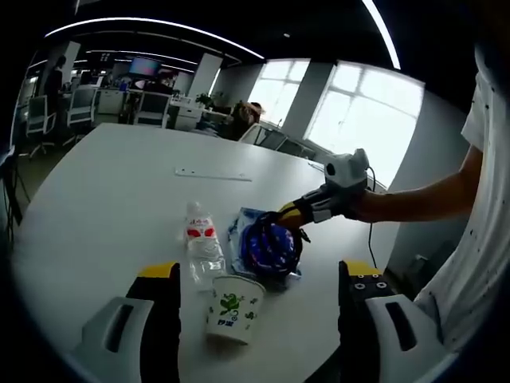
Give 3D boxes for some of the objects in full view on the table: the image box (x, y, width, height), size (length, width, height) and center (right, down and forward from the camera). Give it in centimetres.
- white paper cup: [206, 275, 59, 69], [7.7, 6.2, 6.2], [-3.1, 15.4, 16.9] cm

